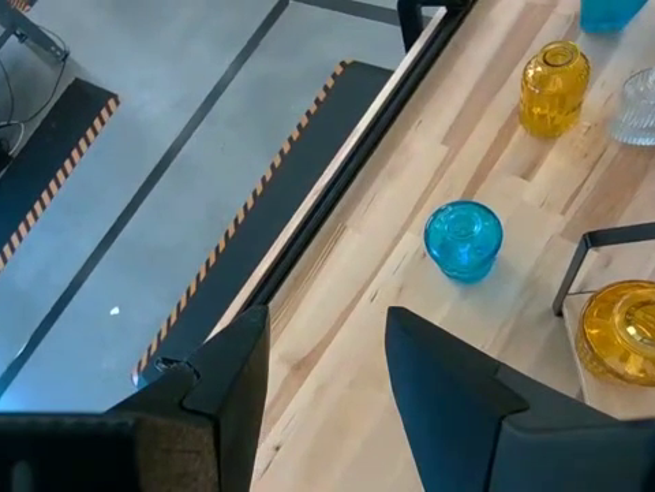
Which side of the image centre is crowded by the small amber vase near (556, 75), left or right?
Answer: Right
Sorting detections by x ascending, would the small amber vase near (556, 75) come before or after an object sitting exactly at the image centre?
Answer: After
